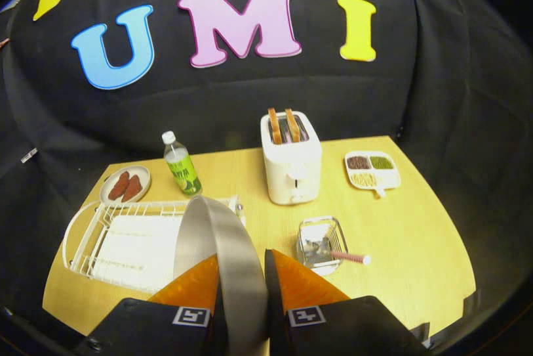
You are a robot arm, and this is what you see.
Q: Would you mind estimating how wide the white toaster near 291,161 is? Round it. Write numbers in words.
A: Twelve centimetres
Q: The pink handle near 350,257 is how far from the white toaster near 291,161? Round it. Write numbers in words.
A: Twenty-two centimetres
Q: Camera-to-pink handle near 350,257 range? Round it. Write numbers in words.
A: Twenty-seven centimetres
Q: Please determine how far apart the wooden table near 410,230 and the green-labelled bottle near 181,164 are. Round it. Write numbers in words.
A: Fifty-five centimetres
